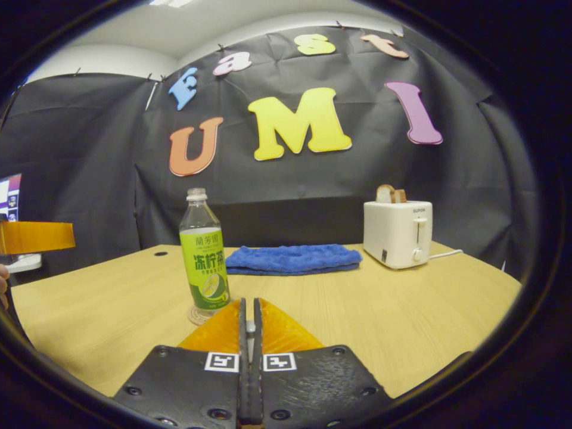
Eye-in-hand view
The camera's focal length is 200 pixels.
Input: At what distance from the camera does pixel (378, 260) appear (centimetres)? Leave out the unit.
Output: 43.3
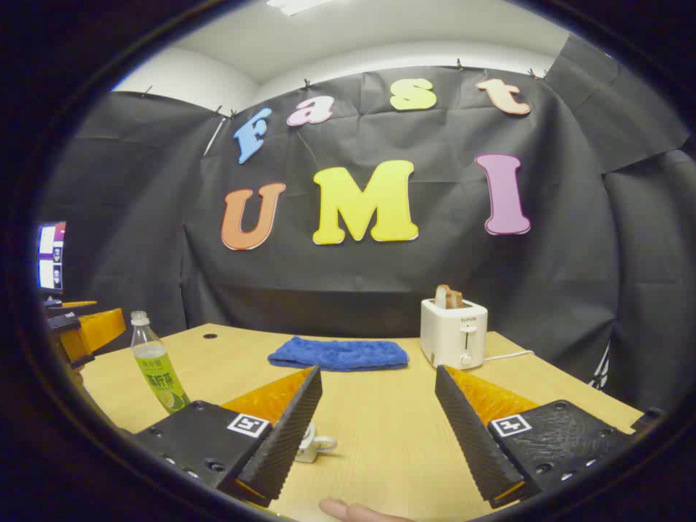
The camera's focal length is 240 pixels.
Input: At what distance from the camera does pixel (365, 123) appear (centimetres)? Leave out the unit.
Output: 77.8
